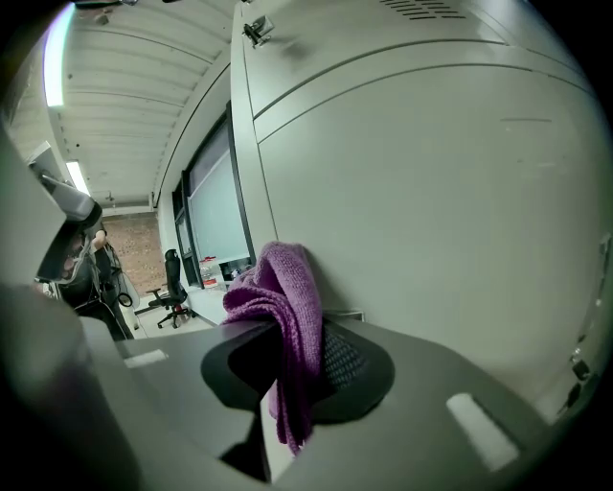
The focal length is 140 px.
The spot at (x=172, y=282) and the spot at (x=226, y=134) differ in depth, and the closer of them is the spot at (x=226, y=134).
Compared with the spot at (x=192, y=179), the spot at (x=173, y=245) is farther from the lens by 47 centimeters.
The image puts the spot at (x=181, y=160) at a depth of 188 centimeters.
